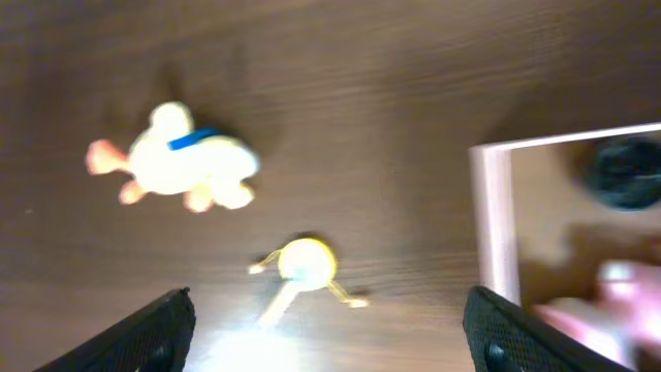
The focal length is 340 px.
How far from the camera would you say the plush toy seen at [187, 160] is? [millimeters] 303 millimeters.
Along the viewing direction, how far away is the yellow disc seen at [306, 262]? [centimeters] Approximately 32.4 centimeters.
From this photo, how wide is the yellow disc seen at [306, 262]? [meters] Best guess: 0.055 meters.
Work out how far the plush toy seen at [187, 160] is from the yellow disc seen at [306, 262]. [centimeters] Straight line: 14.5 centimeters.
